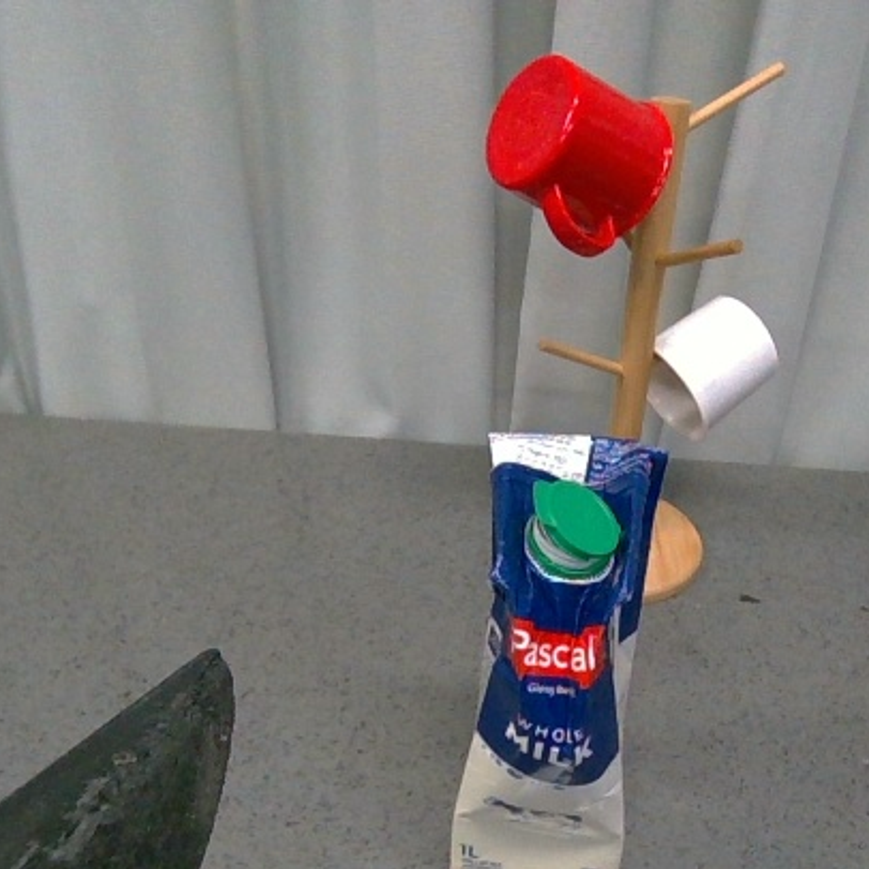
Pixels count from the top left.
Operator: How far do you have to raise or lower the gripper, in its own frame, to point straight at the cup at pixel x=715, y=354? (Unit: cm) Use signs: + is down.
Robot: +10.0
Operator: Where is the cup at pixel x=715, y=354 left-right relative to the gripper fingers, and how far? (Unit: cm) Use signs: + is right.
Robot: +11.7
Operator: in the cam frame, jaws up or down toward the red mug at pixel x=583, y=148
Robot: up
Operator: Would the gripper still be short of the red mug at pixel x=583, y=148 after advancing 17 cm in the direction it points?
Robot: Yes
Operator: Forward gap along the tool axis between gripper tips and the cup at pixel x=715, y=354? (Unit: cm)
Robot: 41.8
